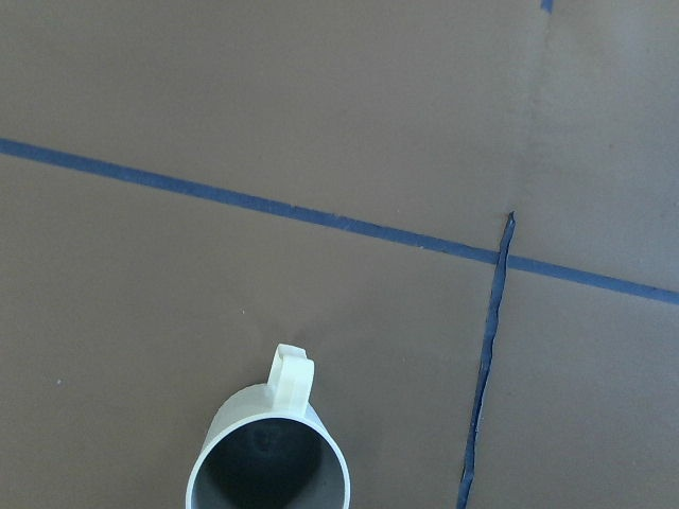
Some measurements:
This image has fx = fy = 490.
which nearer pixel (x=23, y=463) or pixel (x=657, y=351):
pixel (x=23, y=463)
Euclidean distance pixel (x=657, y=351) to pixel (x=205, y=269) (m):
0.362
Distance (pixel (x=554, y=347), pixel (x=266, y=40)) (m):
0.317
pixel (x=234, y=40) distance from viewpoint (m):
0.355
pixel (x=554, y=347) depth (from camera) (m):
0.384
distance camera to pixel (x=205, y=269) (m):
0.342
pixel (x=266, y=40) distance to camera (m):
0.359
